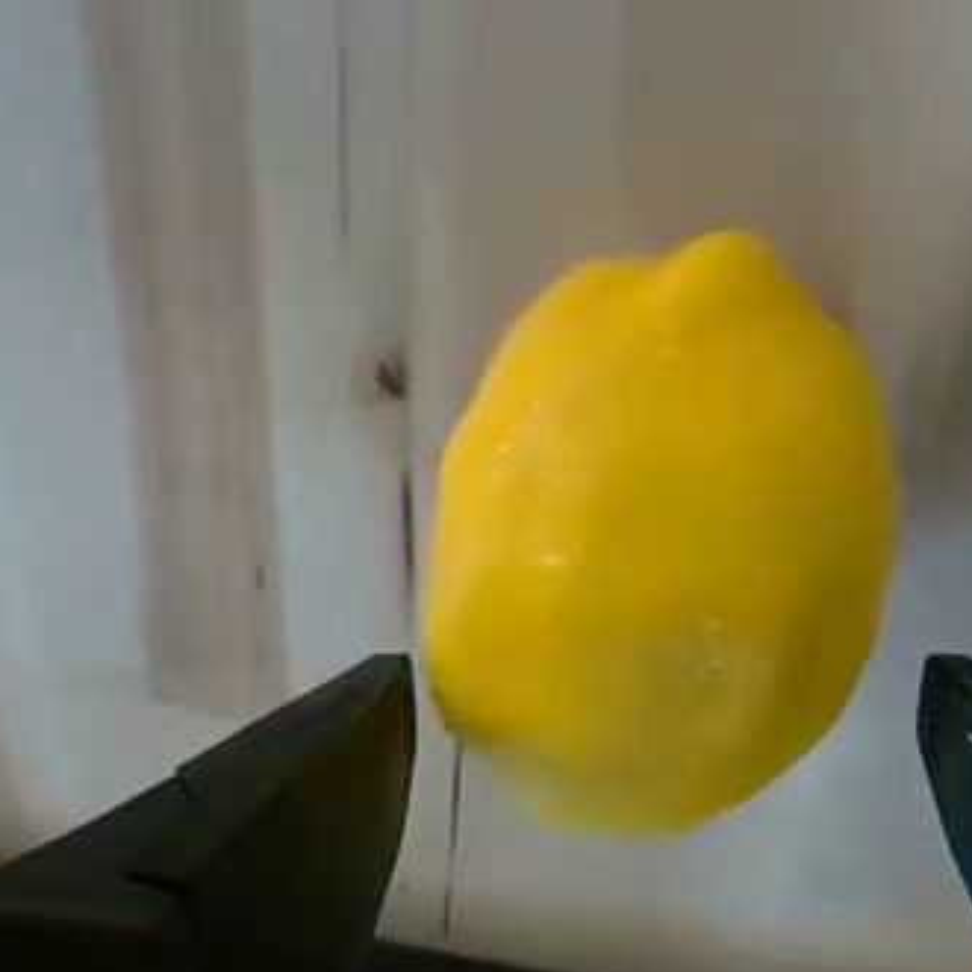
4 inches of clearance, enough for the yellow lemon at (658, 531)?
Yes.

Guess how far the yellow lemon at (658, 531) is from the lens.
8.6 centimetres.

